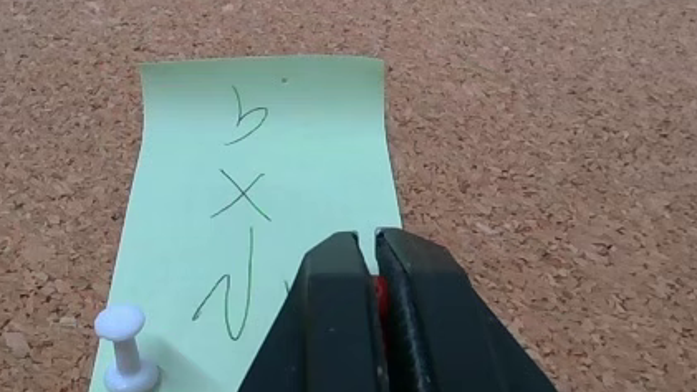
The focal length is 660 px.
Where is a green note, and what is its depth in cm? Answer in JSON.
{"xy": [265, 151], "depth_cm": 13.2}
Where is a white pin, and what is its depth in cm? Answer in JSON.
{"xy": [133, 376], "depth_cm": 9.4}
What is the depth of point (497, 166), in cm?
12.9
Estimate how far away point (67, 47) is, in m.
0.159
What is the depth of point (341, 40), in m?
0.160
